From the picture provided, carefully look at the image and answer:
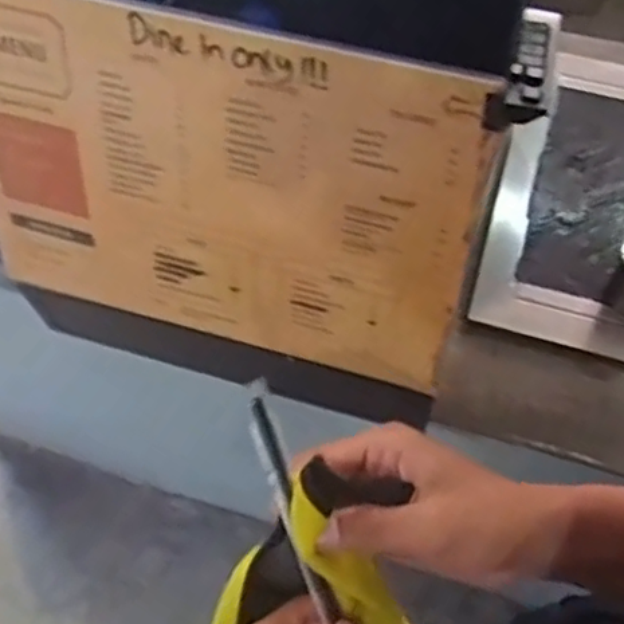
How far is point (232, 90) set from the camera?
53.6cm

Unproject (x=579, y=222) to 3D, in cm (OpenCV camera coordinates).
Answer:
(30.9, -10.4, 86.1)

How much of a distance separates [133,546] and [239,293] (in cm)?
115.4

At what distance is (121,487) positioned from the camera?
169.2 cm

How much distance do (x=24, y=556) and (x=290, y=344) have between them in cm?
119.5

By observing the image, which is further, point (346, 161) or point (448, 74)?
point (346, 161)

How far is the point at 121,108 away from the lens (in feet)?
1.904

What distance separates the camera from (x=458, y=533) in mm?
392

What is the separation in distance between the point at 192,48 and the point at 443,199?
0.672 ft

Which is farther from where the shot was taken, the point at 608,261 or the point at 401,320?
the point at 608,261

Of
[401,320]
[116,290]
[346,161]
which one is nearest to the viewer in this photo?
[346,161]

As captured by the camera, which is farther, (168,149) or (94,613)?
(94,613)

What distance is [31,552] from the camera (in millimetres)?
1651

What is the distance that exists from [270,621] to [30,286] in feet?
1.495

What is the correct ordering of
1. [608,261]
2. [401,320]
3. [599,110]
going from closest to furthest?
[401,320] → [608,261] → [599,110]

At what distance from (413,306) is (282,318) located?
0.122 metres

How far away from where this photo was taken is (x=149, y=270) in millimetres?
685

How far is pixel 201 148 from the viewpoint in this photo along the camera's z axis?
58.0cm

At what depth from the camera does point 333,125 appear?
0.526m

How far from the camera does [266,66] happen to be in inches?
20.22

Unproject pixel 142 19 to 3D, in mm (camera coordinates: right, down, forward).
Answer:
(-116, -202, 523)

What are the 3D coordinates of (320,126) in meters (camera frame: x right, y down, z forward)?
(0.006, -0.130, 0.530)

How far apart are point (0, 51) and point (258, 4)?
196mm
